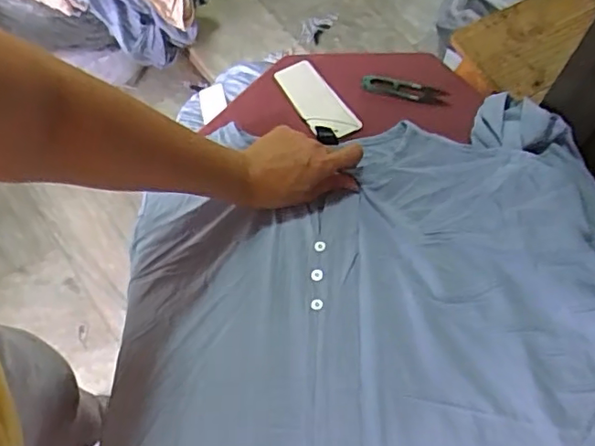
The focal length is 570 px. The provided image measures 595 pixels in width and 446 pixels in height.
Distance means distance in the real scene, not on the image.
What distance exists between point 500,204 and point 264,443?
32.3cm

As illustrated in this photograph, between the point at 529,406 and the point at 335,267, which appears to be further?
the point at 335,267

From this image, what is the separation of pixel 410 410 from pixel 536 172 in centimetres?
26.6

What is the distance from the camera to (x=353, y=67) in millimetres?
681

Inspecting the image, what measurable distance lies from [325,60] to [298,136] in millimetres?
161

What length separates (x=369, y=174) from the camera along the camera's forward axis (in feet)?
1.94

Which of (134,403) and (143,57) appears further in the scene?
(143,57)

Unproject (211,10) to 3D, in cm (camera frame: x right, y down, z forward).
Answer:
(-27.1, -67.0, 180.6)

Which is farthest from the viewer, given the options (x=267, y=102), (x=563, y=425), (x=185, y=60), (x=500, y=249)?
(x=185, y=60)

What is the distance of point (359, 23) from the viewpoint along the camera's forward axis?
6.085 ft

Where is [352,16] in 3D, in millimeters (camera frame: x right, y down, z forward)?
(178, -667, 1853)

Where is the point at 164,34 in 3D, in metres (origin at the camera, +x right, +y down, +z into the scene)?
(-0.341, -0.483, 1.463)

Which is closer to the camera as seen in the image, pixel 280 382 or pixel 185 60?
pixel 280 382

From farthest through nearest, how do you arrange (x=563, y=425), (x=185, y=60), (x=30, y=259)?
(x=185, y=60), (x=30, y=259), (x=563, y=425)

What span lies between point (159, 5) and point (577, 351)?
4.074 ft

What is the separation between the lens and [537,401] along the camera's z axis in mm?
498

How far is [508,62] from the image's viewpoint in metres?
1.11

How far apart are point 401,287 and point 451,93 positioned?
0.25 metres

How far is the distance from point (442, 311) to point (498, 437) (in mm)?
117

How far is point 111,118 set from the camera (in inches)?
15.65

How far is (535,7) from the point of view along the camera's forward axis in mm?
1202

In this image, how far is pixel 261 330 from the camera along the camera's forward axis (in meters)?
0.53

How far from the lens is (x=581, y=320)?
0.52 meters
